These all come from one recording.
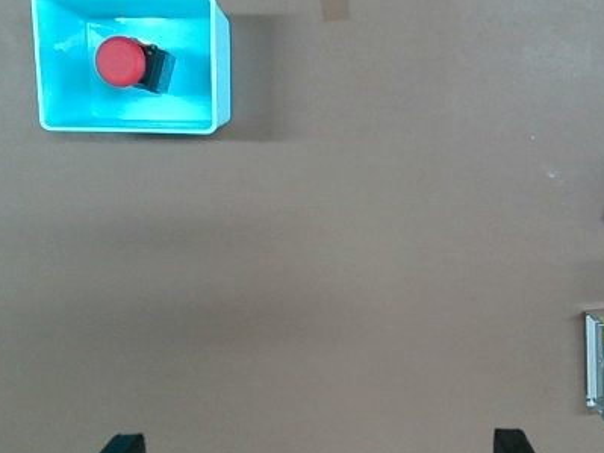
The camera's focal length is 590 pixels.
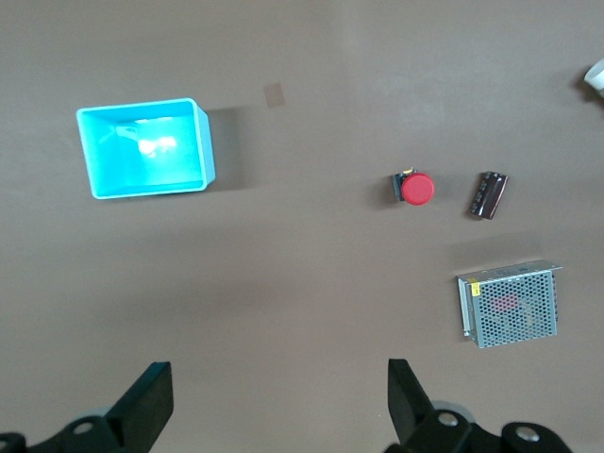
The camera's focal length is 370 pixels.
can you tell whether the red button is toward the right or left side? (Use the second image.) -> right
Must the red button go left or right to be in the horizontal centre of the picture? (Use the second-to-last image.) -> right
